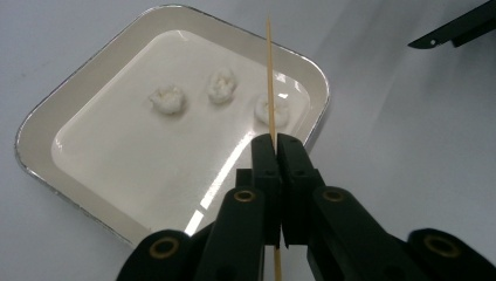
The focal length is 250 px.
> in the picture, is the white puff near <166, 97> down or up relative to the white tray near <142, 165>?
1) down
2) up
2
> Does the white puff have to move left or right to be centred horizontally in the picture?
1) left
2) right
2
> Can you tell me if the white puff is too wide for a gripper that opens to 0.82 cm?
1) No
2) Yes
2
